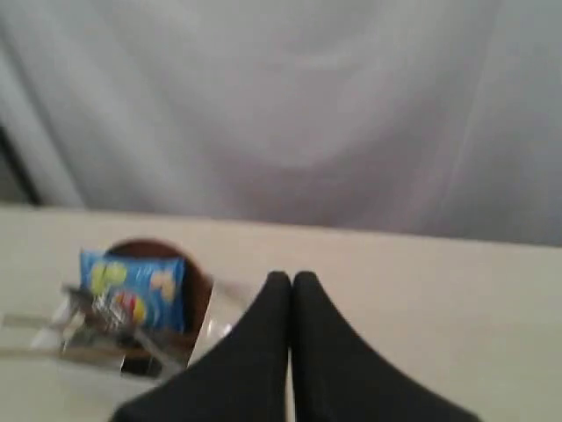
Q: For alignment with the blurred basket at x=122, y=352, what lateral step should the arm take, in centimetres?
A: left 16.7 cm
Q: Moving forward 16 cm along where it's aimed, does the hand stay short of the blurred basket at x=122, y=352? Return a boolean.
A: true
